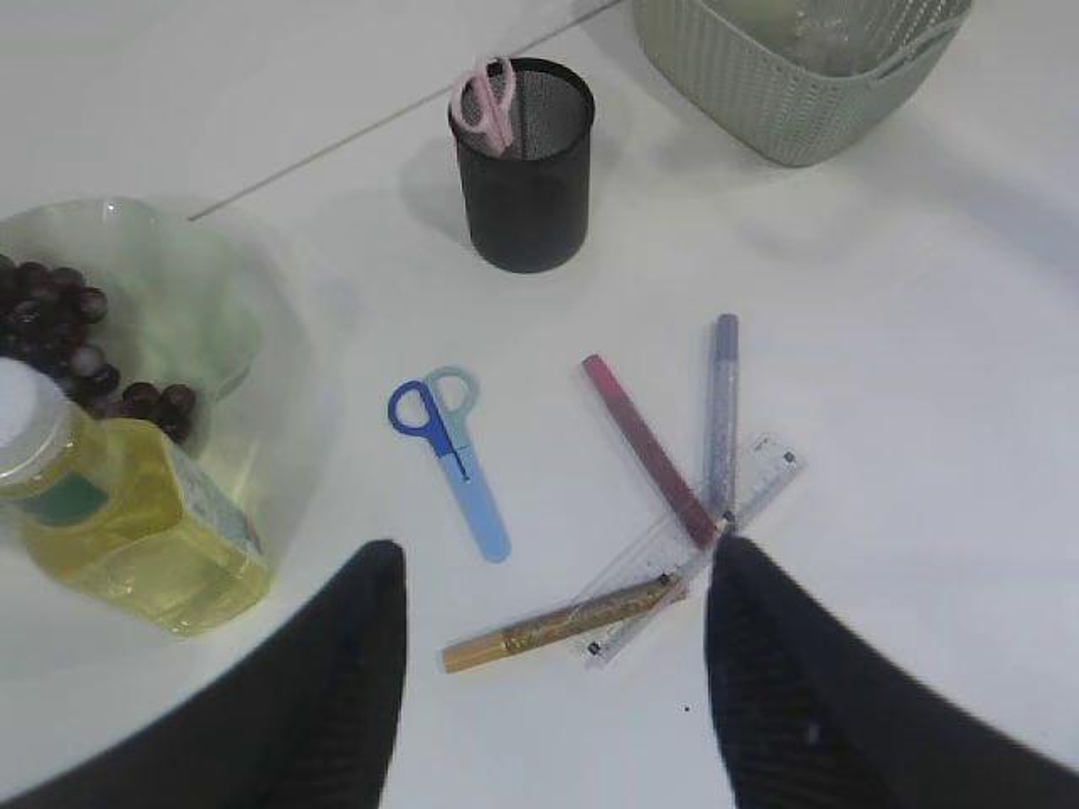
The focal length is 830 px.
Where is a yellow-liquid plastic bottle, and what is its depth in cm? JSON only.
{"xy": [125, 521], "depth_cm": 32.1}
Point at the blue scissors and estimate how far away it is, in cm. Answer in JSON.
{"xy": [444, 428], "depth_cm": 47.9}
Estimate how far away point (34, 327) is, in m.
0.456
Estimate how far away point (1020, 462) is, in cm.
46.4
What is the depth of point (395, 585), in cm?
10.9
